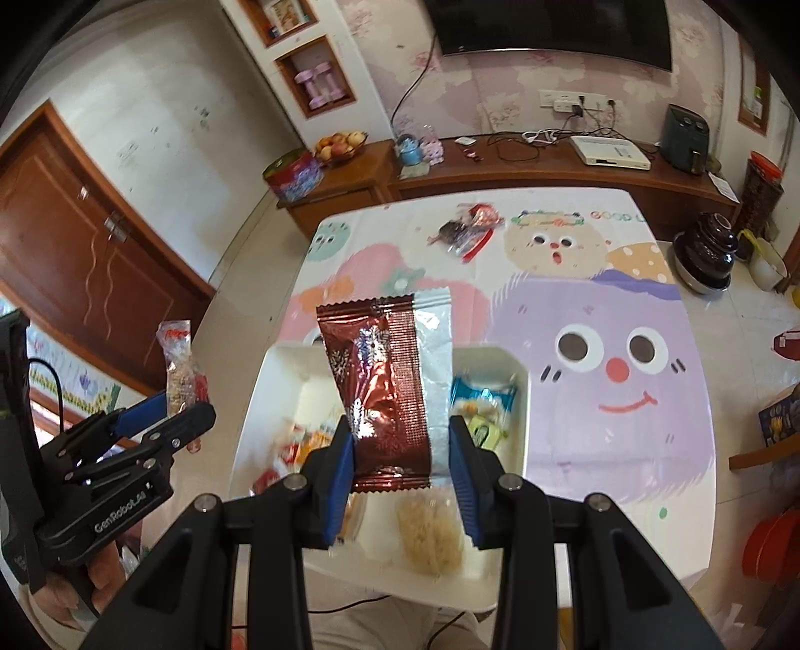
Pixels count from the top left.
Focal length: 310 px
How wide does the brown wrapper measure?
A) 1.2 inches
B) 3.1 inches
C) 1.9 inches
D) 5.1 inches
A) 1.2 inches
